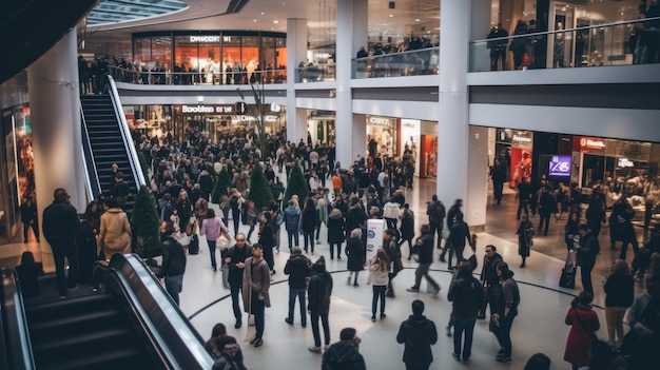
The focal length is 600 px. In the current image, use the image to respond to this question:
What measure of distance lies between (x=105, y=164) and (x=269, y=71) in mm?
22288

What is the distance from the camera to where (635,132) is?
11453 millimetres

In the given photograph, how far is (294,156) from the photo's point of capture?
28281 millimetres

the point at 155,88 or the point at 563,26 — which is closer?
the point at 563,26

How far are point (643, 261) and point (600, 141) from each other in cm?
1052

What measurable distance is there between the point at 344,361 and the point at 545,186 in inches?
520

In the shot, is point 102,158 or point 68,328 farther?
point 102,158

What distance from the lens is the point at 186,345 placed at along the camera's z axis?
5930 millimetres

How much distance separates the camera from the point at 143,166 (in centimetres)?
2014

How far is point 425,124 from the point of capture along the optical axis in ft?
91.2

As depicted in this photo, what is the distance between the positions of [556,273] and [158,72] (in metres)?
33.0

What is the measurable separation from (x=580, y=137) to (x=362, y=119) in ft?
29.4

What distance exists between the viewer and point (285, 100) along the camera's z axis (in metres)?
36.8

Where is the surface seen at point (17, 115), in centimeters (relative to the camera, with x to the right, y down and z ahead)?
(-903, -201, 1725)

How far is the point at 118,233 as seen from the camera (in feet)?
31.3

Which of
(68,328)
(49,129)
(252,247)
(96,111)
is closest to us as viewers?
(68,328)

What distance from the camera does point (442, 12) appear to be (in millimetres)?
17078

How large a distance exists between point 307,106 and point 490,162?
411 inches

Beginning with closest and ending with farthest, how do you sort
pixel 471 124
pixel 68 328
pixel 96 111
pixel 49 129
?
pixel 68 328 < pixel 49 129 < pixel 471 124 < pixel 96 111

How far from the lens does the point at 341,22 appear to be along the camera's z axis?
25.4 metres

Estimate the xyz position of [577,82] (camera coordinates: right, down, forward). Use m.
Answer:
(5.25, -2.17, 12.68)

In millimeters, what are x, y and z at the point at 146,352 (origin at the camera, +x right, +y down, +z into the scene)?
(-2000, 1822, 6492)

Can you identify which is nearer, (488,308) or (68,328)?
(68,328)
